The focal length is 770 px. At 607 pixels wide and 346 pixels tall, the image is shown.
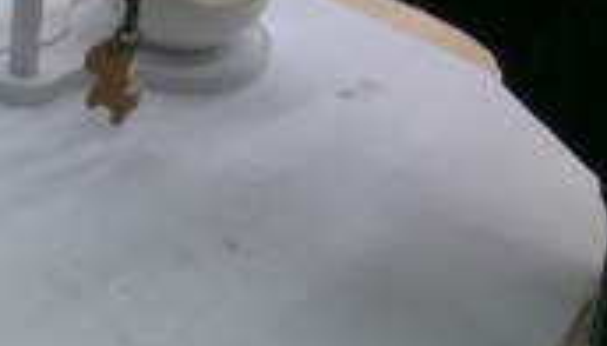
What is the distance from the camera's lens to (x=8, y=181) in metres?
0.426

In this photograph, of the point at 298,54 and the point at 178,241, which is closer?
the point at 178,241

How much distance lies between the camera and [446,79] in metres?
0.694

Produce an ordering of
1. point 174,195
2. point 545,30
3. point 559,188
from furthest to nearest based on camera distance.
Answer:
1. point 559,188
2. point 174,195
3. point 545,30

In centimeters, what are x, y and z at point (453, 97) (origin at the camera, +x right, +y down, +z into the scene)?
(12.0, -6.3, 67.2)

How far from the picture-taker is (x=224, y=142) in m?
0.522

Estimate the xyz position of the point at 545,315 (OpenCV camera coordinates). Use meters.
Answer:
(0.132, 0.080, 0.466)

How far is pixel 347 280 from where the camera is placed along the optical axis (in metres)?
0.440

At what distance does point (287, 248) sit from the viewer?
448 millimetres

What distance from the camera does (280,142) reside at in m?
0.541

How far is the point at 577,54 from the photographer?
374 mm

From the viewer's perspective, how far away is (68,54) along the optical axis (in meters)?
0.536

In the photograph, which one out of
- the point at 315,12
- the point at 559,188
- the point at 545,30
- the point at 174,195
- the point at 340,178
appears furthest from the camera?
the point at 315,12

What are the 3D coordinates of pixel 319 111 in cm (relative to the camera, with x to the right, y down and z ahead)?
(1.0, -4.7, 59.0)

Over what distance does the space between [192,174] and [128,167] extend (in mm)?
41

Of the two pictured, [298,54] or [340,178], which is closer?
[340,178]

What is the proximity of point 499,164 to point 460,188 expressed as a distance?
5.8 cm

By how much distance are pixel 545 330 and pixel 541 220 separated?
11.1 centimetres

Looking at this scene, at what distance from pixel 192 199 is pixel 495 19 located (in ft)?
0.639

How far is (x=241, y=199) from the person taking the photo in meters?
0.476

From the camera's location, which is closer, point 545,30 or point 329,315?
point 545,30

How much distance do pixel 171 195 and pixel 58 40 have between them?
18.0 cm

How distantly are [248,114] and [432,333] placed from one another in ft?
0.699
